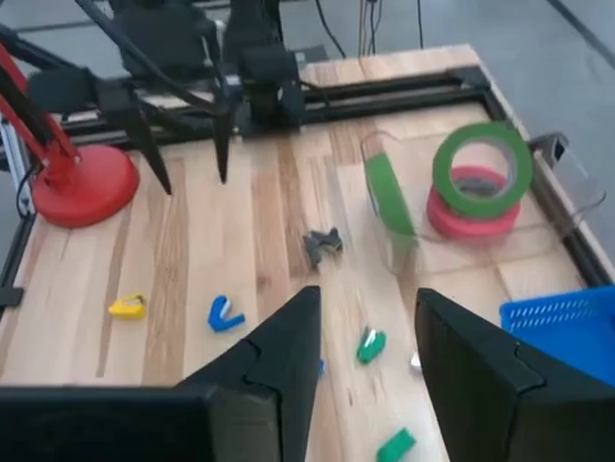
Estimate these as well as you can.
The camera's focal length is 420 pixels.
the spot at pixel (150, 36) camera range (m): 0.307
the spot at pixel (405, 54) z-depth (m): 0.800
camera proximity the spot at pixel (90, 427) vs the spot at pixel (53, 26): spot at pixel (90, 427)
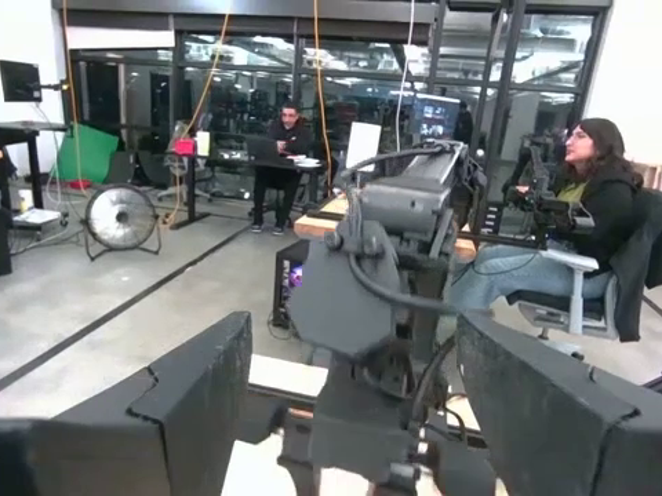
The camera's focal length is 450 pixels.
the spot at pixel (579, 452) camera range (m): 0.066
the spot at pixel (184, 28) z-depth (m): 4.659
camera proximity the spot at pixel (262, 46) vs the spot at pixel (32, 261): spot at pixel (32, 261)
